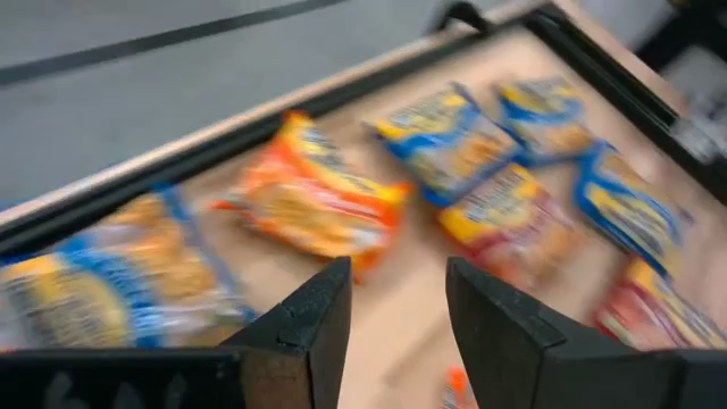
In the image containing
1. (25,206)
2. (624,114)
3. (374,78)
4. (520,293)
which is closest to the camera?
(520,293)

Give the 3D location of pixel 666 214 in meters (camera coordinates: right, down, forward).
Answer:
(0.339, 0.007, 0.412)

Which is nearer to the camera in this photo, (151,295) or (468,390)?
(151,295)

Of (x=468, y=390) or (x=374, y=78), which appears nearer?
(x=468, y=390)

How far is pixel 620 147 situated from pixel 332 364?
579 mm

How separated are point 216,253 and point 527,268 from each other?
0.27 m

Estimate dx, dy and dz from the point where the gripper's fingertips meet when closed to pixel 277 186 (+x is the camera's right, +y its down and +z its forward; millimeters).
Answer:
(-80, -36, 181)

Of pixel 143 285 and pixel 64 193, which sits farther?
pixel 64 193

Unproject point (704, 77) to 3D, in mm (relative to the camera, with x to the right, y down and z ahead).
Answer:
(699, -269, 754)

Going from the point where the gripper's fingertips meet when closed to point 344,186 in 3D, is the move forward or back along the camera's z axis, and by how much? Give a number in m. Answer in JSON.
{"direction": "forward", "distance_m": 0.193}

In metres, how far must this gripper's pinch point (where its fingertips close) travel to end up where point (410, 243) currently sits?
0.24

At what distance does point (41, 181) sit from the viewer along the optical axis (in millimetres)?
1049

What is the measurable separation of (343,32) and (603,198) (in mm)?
1613

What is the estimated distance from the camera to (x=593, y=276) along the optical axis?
0.39 metres

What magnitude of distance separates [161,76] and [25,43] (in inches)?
16.89

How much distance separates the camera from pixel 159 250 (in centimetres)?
24.9

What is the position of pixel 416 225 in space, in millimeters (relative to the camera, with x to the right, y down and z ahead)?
(48, 17, 357)

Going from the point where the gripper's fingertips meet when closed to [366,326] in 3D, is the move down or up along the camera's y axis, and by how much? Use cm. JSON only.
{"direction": "down", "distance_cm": 7.7}

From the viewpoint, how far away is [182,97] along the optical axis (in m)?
1.32

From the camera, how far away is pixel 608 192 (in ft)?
1.36

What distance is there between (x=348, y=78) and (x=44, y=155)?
116.7 cm

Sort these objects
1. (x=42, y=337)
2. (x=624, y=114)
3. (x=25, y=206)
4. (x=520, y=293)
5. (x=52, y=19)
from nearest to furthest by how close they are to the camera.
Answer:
(x=520, y=293) < (x=42, y=337) < (x=25, y=206) < (x=624, y=114) < (x=52, y=19)

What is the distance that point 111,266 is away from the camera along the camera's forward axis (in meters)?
0.23

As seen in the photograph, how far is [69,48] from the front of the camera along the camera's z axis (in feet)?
4.21

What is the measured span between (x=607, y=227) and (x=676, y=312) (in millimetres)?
102

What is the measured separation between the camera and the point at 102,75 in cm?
127.2

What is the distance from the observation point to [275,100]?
37.1cm
